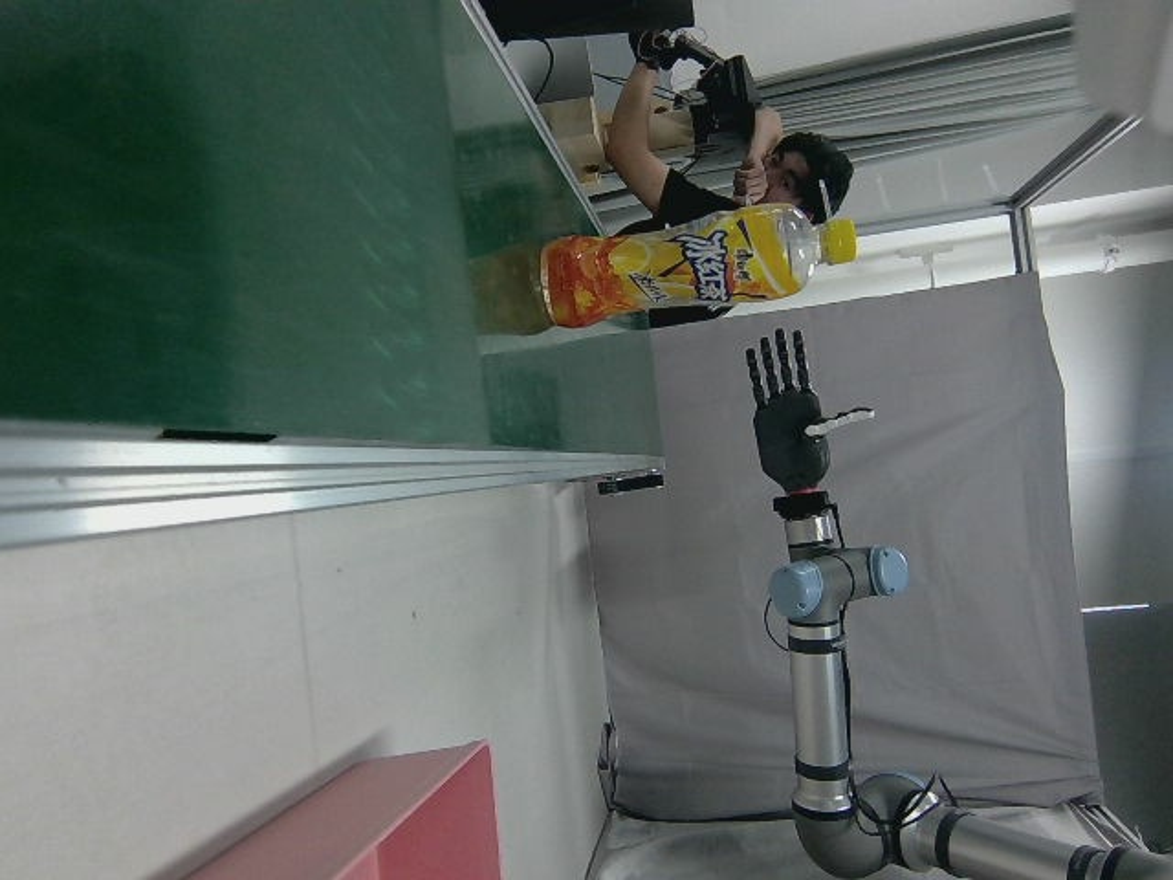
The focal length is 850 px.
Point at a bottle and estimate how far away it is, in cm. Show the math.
Position in the image: (759, 252)
Edge pixels: (693, 221), (704, 303)
Size in the image = sqrt((704 - 693)^2 + (303 - 221)^2) = 83 px
Real size: about 5.8 cm
Depth = focal length * real size / size in the image = 850 * 5.8 / 83 = 59.4 cm
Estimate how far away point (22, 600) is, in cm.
37.9
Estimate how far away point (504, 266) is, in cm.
49.5
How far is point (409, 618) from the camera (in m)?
0.801
